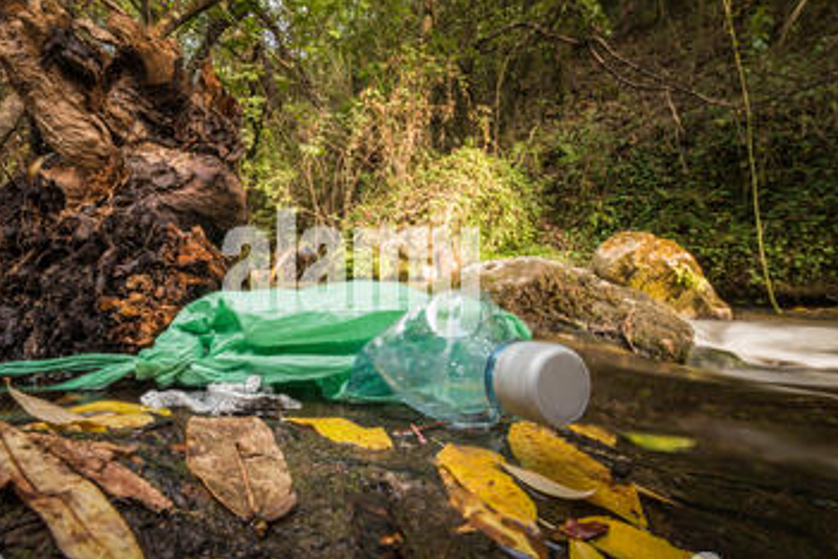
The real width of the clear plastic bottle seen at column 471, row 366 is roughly 2.5 inches.
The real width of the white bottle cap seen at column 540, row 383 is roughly 1.3 inches.
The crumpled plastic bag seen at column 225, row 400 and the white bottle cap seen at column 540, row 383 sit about 5.4 inches from each other.
